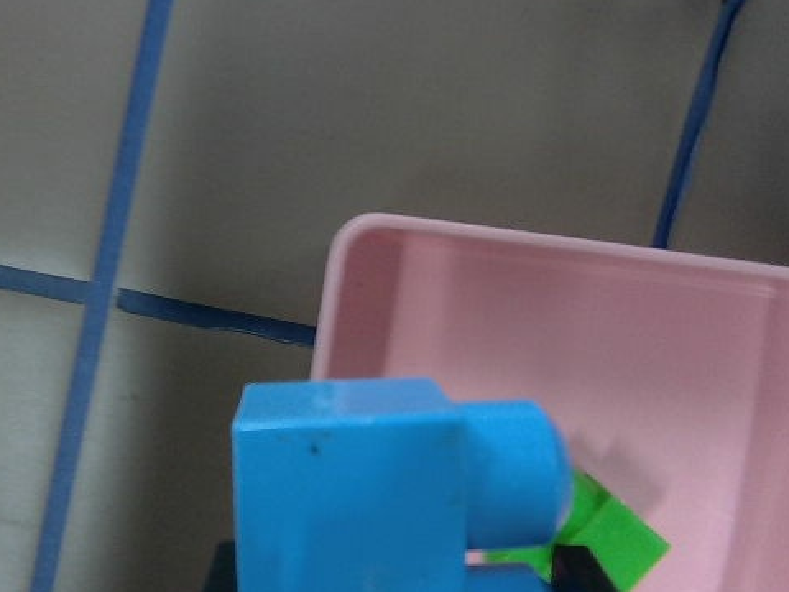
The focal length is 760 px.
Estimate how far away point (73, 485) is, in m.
0.340
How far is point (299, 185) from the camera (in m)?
0.334
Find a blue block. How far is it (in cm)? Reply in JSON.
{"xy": [359, 495], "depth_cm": 12.1}
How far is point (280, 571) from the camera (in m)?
0.122
